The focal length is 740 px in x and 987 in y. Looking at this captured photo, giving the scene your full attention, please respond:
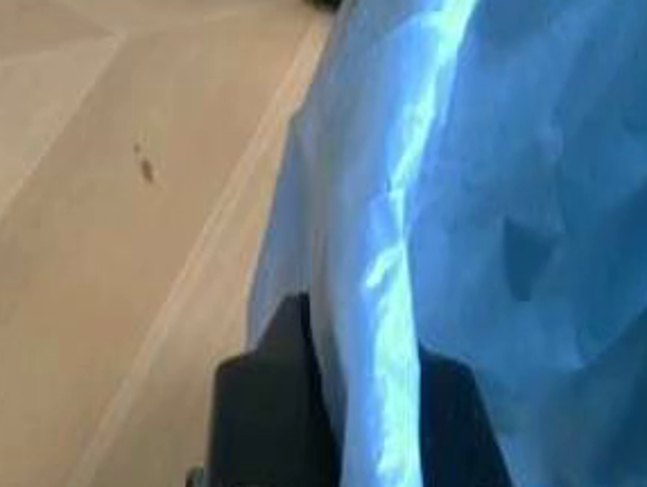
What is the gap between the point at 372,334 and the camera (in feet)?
0.297

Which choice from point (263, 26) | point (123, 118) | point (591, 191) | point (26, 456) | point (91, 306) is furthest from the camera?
point (263, 26)

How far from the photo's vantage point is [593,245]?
0.215 meters

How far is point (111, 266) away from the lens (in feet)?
1.750

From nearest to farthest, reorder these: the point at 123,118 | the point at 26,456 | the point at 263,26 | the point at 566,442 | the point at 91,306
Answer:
the point at 566,442, the point at 26,456, the point at 91,306, the point at 123,118, the point at 263,26

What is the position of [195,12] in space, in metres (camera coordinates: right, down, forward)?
(-0.119, -0.158, 0.683)

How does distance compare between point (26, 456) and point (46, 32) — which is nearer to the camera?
point (26, 456)

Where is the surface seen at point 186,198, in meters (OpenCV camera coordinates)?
(-0.109, -0.026, 0.577)

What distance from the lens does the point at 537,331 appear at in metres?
0.229

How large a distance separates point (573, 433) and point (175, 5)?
1.755 feet

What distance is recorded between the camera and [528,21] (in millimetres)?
171

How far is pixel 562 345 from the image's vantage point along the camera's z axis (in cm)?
23.1

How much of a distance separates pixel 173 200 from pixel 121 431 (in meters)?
0.156

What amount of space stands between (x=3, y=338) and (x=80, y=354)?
0.054 m

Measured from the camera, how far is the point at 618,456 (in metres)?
0.244

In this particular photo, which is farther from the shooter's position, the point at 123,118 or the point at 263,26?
the point at 263,26

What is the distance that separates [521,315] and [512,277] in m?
0.012

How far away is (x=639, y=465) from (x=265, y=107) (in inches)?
17.55

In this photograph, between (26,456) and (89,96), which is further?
(89,96)

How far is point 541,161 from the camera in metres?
0.200

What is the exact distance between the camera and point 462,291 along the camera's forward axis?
0.213m

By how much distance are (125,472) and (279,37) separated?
0.348 m

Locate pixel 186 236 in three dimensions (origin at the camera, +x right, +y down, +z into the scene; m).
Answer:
(-0.106, -0.003, 0.558)
